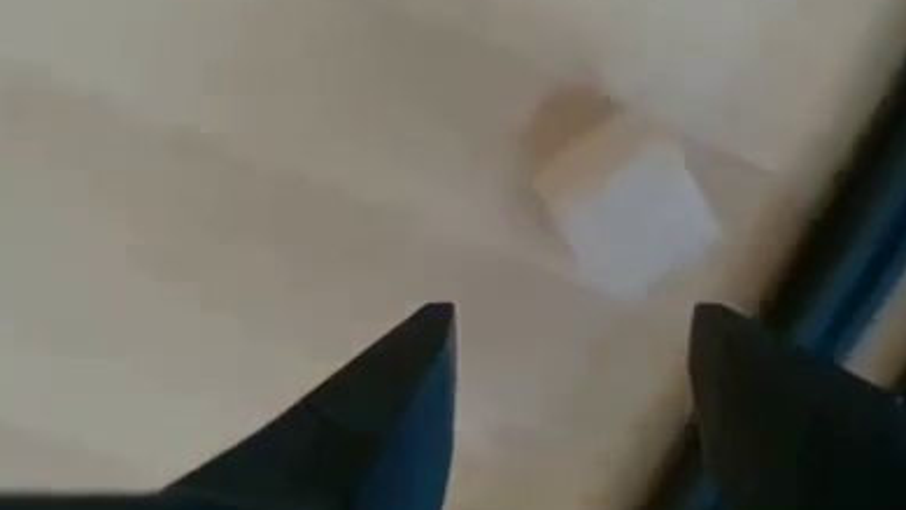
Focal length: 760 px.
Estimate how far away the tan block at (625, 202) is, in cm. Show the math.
Physical size ≈ 3.9 cm
Endpoints: (584, 130), (668, 275)
Size in the image = √((668 − 584)² + (275 − 130)²) = 168 px
Depth = focal length × physical size / size in the image = 760 × 3.9 / 168 = 17.6 cm
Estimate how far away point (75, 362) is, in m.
0.187
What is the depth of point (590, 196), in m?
0.165
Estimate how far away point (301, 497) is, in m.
0.057
